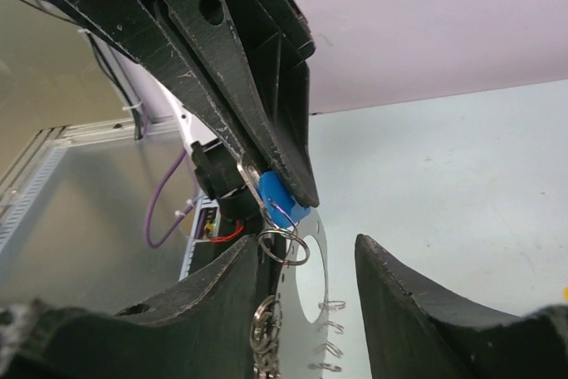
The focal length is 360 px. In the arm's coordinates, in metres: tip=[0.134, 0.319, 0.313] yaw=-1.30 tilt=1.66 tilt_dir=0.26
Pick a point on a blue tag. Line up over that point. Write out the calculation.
Blue tag: pixel (276, 193)
Spot straight below the gripper: (306, 241)
Error right in the picture ~ -0.008 m
Error up in the picture ~ 0.005 m
Picture right, in the arm's axes = (cos(yaw), sin(yaw)) = (cos(-1.30), sin(-1.30)) = (0.267, -0.964)
Picture up, in the arm's axes = (-sin(yaw), cos(yaw)) = (0.964, 0.267)
Move = error right * picture right + error up * picture up = -0.008 * (0.267, -0.964) + 0.005 * (0.964, 0.267) = (0.003, 0.009) m
New position = tip + move = (0.134, 0.319) + (0.003, 0.009) = (0.137, 0.328) m
Distance to move = sqrt(0.003**2 + 0.009**2) = 0.009 m
Lined up already (within 0.02 m)? 0.009 < 0.02, so yes
